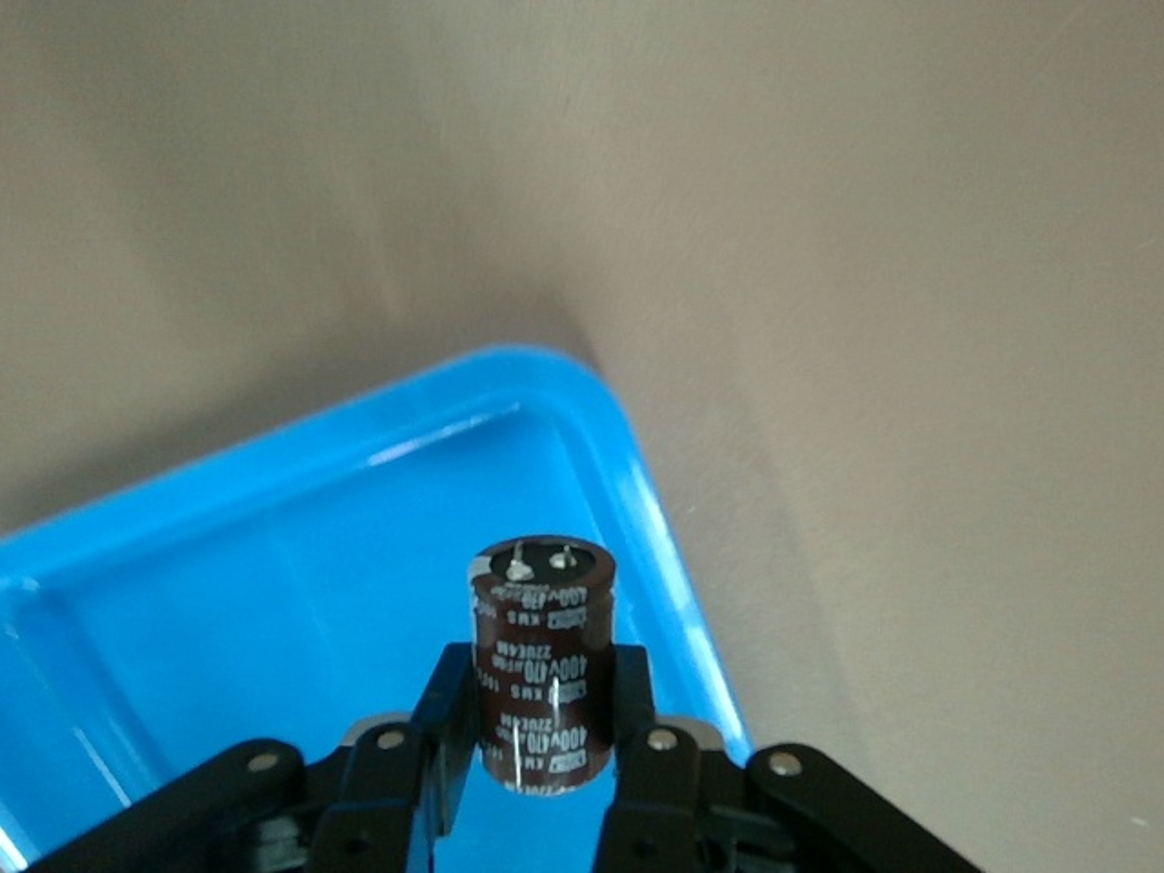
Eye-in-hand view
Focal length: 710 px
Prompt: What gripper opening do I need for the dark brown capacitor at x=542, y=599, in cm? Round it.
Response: 3 centimetres

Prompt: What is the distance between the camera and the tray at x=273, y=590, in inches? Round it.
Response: 10 inches

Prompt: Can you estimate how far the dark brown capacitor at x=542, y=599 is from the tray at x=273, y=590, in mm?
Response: 162 millimetres

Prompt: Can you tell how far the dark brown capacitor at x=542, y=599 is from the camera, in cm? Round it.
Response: 13 centimetres

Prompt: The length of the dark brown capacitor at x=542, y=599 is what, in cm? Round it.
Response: 5 centimetres

